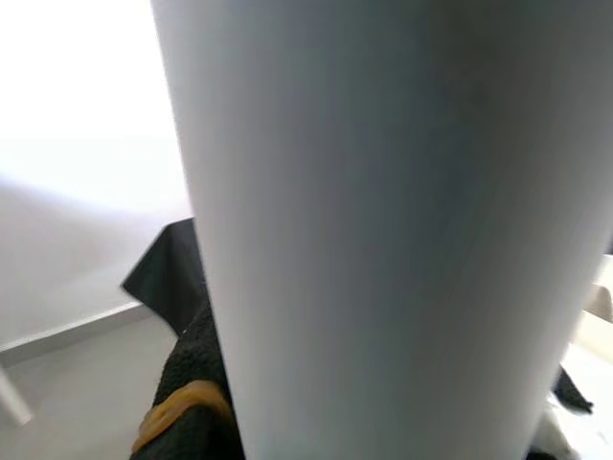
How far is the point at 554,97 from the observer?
0.04 m

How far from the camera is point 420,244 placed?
45 mm

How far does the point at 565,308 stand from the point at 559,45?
0.04m

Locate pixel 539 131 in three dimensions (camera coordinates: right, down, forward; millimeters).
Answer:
(25, -10, 41)

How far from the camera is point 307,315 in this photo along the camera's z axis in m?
0.05

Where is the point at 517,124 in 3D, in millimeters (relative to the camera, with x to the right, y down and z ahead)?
(22, -11, 40)

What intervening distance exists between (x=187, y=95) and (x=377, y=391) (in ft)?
0.16

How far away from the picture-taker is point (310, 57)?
1.55 inches

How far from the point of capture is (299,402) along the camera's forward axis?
0.200ft

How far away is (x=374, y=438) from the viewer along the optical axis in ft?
0.20

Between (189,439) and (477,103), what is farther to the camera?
(189,439)

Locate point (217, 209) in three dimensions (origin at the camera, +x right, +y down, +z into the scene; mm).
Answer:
(-12, -2, 52)

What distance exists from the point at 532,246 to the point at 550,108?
1.6cm

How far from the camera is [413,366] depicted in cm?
5.3

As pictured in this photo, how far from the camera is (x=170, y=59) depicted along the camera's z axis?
4.6 cm

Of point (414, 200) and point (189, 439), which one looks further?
point (189, 439)

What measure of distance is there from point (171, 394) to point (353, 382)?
3.4 cm

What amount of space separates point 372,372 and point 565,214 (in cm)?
3.2

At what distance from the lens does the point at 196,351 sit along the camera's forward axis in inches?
2.80

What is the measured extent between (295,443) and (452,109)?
5.8cm
